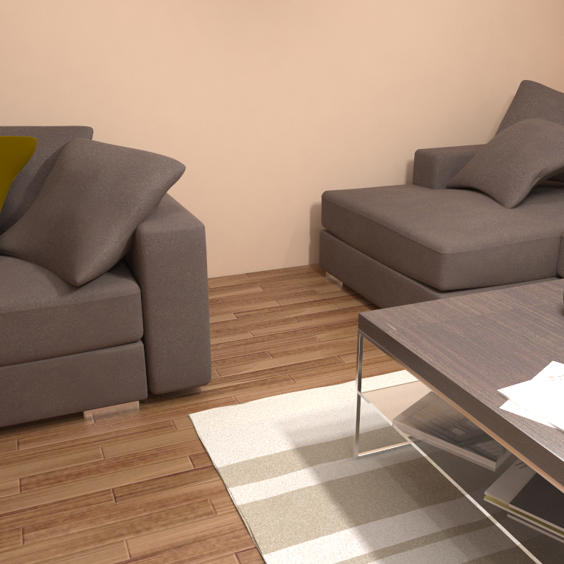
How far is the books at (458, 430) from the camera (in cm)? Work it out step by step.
Endpoints: (411, 405), (495, 470)
Physical size ≈ 32.7 cm
Size in the image = √((495 - 411)² + (470 - 405)²) = 106 px
Focal length ≈ 650 px
Distance = focal length · physical size / size in the image = 650 · 32.7 / 106 = 200.5 cm
